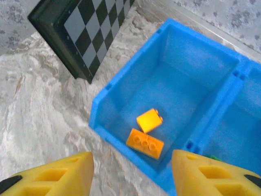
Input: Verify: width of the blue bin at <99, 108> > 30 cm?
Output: no
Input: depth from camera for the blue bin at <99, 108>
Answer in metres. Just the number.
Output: 0.251
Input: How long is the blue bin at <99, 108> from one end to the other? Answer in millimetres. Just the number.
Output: 241
